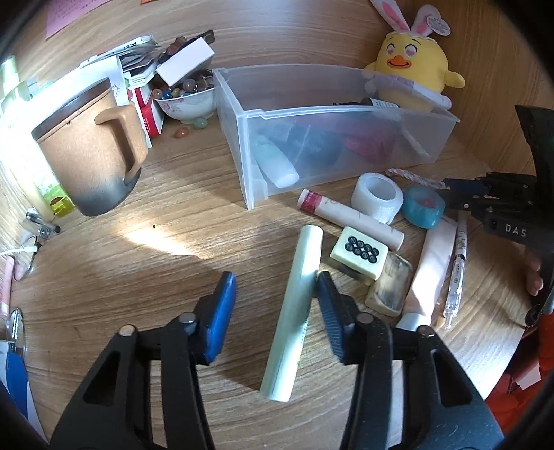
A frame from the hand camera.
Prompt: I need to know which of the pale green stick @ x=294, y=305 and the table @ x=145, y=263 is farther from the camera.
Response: table

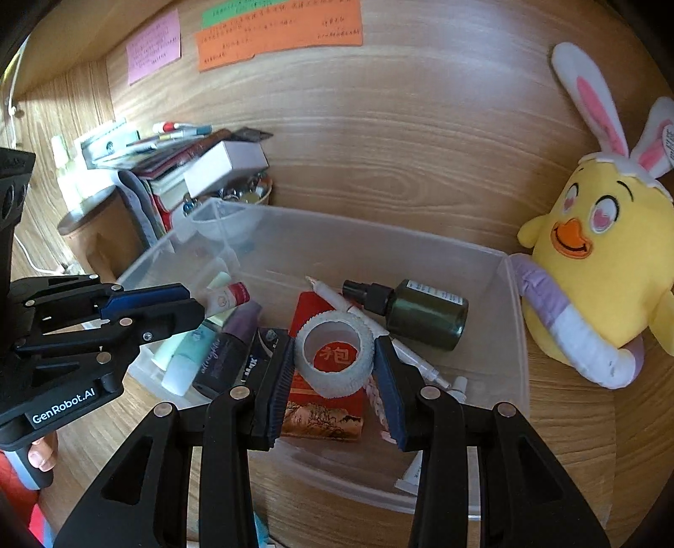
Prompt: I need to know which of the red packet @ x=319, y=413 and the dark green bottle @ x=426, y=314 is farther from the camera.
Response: dark green bottle

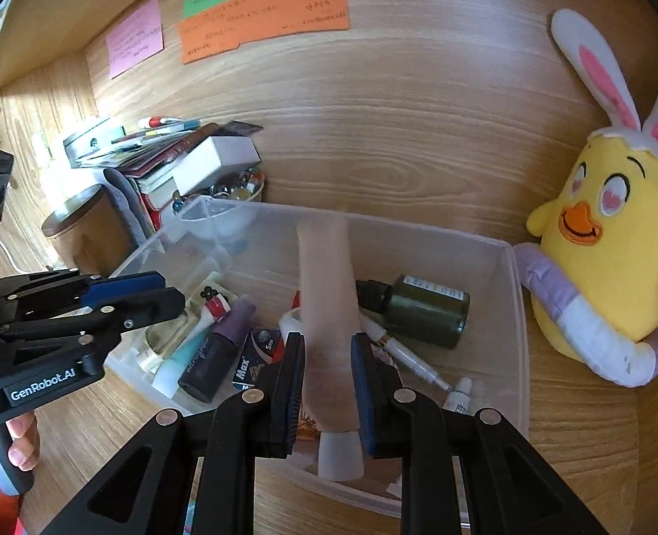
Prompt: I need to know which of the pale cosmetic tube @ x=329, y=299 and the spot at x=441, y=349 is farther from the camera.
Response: spot at x=441, y=349

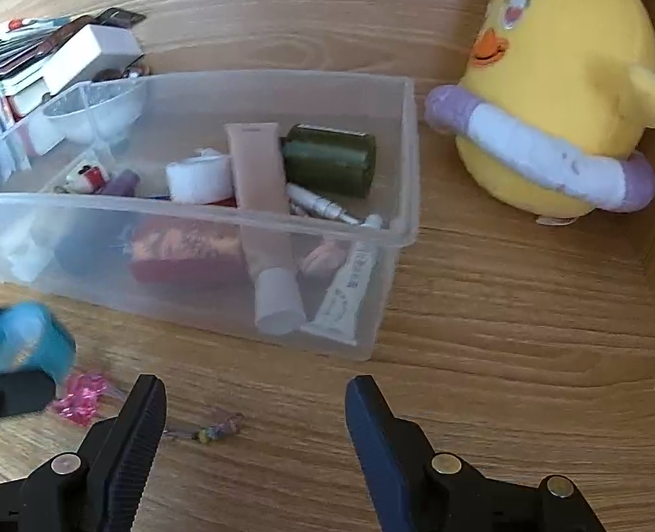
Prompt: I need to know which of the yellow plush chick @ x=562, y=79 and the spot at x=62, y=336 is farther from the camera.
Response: yellow plush chick @ x=562, y=79

